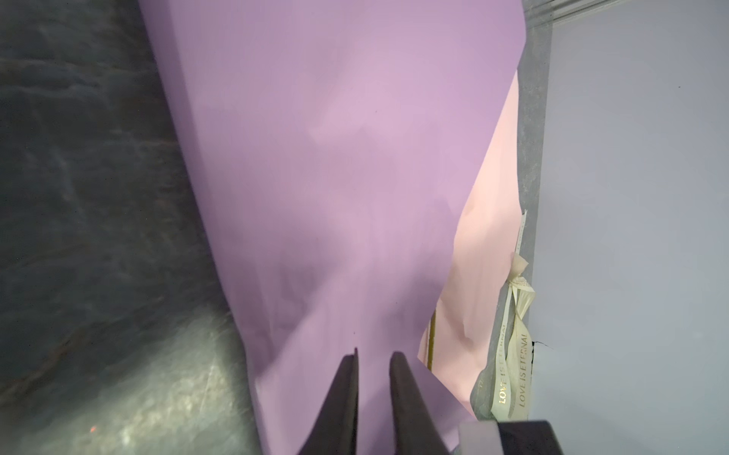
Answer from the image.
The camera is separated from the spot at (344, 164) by 106 millimetres.
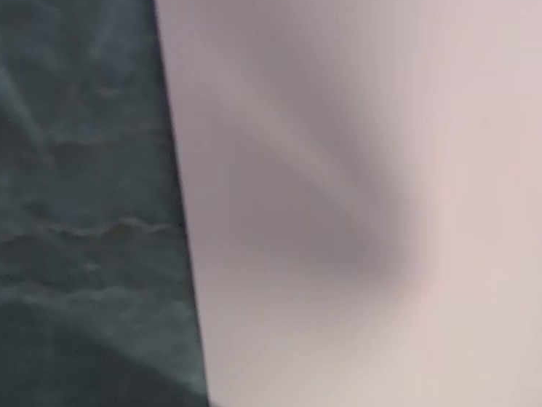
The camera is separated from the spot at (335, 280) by 107 millimetres.
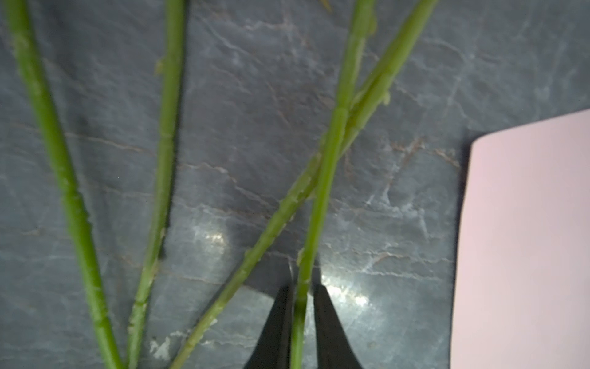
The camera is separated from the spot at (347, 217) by 89 millimetres.
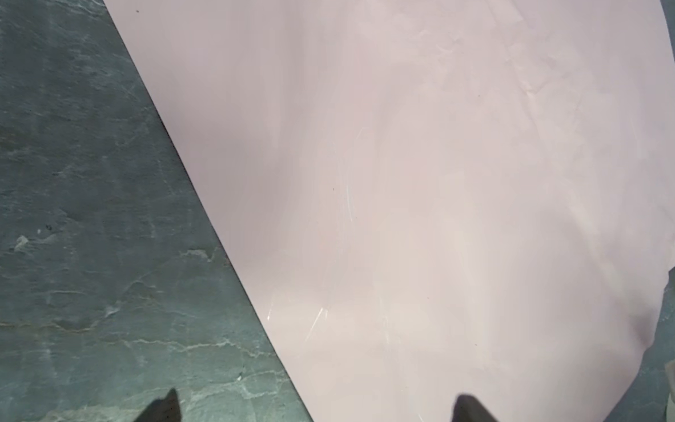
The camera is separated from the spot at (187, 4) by 185 millimetres.
